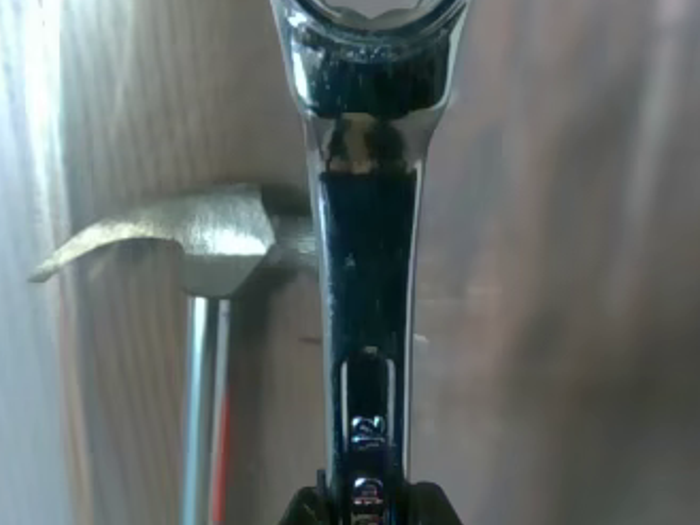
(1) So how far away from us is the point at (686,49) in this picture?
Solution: 0.150 meters from the camera.
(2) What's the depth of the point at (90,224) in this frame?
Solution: Around 0.155 meters.
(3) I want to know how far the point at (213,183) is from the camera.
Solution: Roughly 0.154 meters.
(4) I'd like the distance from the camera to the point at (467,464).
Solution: That's 0.172 meters.
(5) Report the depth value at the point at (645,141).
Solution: It's 0.154 meters away.
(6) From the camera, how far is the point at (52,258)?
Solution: Roughly 0.157 meters from the viewpoint.
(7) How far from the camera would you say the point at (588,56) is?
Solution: Its depth is about 0.149 meters.
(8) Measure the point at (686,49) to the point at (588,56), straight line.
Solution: It comes to 0.022 meters.
